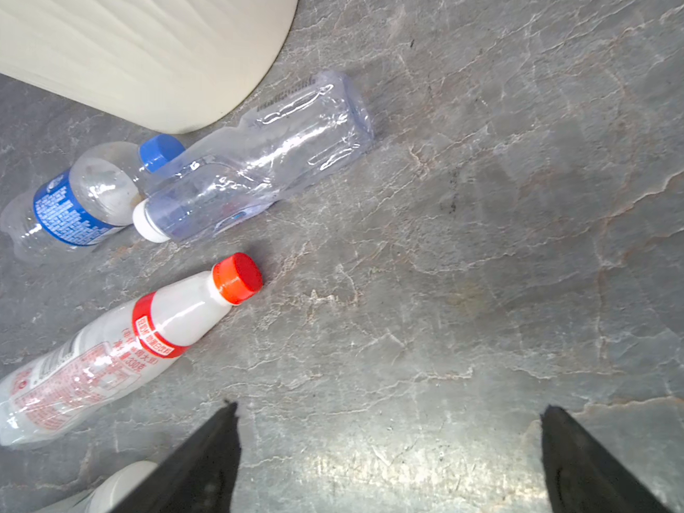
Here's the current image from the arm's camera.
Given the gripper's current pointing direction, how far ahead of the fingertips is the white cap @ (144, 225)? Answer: 166 mm
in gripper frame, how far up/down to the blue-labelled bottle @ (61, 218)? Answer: 31 mm down
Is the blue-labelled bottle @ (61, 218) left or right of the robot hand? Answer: Left
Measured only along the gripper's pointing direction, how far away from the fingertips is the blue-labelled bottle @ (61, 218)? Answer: 187 mm
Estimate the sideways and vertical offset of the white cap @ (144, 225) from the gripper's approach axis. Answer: 173 mm left and 26 mm down
